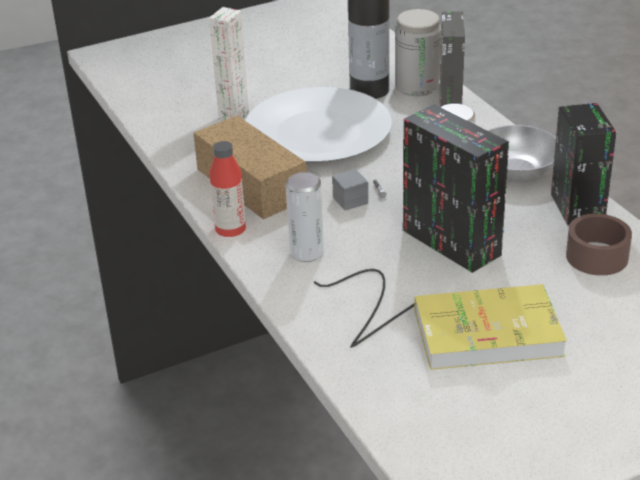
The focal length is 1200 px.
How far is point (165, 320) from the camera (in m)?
2.950
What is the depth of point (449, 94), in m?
2.134
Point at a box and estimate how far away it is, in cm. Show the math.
Location: (454, 186)
Opposite edges: (456, 115), (456, 263)
Apparent size = 263 - 115 = 148 px
Physical size: about 22.5 cm
Distance = focal length * physical size / apparent size = 1200 * 22.5 / 148 = 182.4 cm
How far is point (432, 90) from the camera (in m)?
2.254
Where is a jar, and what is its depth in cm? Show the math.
Location: (417, 52)
Opposite edges: (418, 9), (418, 95)
Apparent size = 95 - 9 = 86 px
Physical size: about 15.8 cm
Distance = focal length * physical size / apparent size = 1200 * 15.8 / 86 = 220.5 cm
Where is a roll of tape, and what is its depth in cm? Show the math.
Location: (595, 254)
Opposite edges: (567, 241), (629, 248)
Apparent size = sqrt((629 - 567)^2 + (248 - 241)^2) = 62 px
Physical size: about 9.1 cm
Distance = focal length * physical size / apparent size = 1200 * 9.1 / 62 = 176.1 cm
